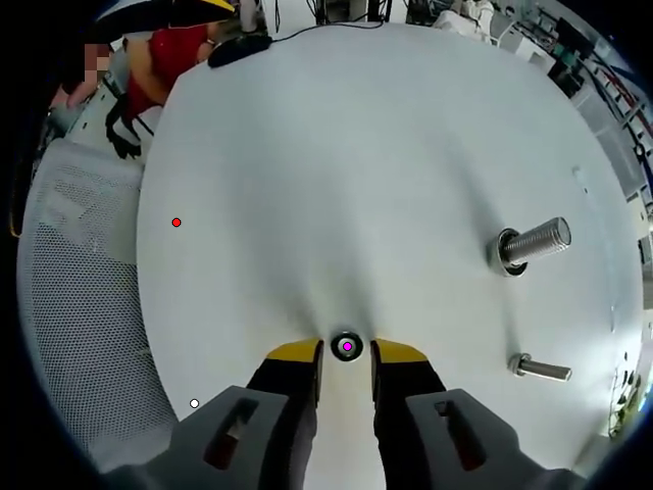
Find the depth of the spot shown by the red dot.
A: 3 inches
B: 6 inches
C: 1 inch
B
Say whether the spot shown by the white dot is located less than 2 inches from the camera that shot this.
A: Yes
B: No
B
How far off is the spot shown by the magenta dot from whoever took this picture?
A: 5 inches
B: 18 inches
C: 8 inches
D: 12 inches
A
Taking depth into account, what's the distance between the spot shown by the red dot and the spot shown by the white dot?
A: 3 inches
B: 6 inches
B
